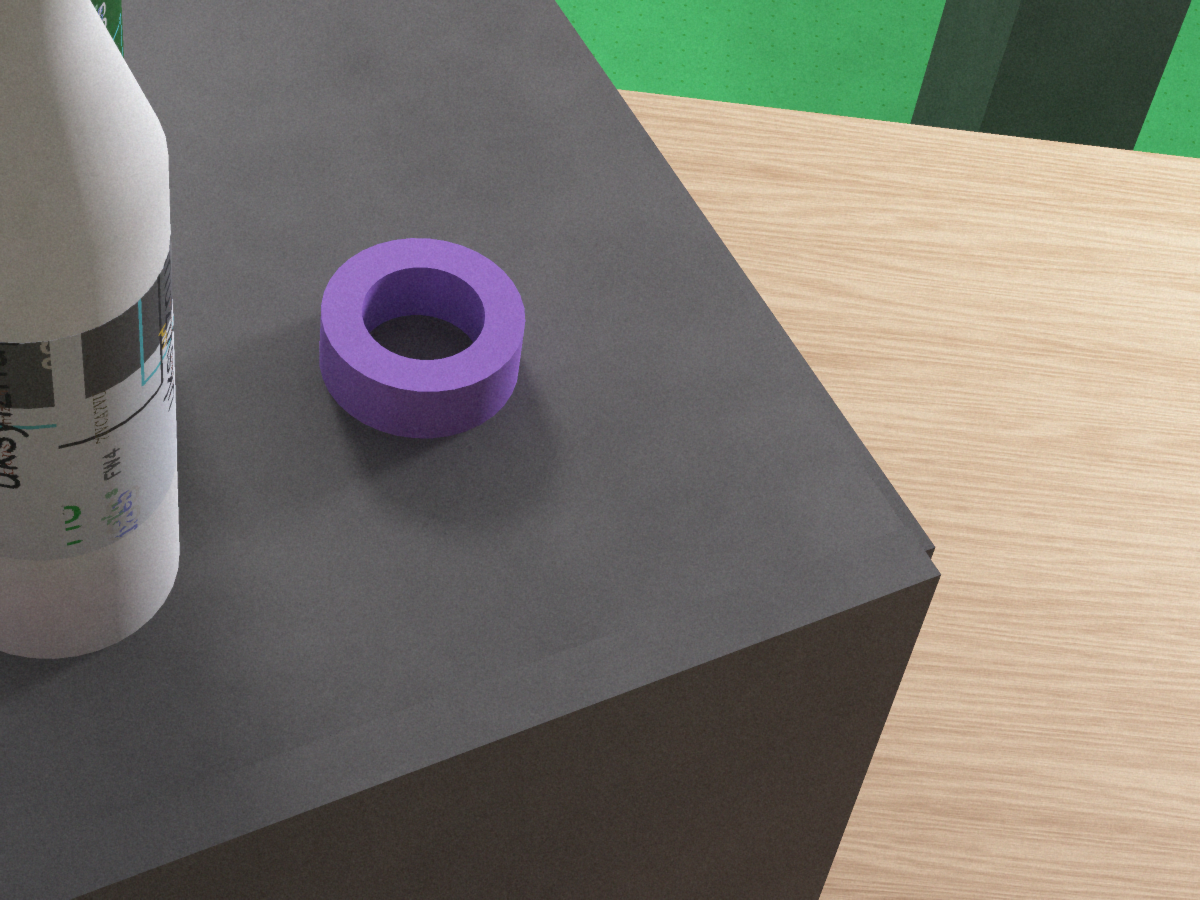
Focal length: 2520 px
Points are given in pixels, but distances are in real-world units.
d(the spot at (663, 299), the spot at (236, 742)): 18.2 cm
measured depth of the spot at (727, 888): 73.5 cm
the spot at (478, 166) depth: 71.4 cm
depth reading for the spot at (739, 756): 66.9 cm
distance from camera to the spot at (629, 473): 65.2 cm
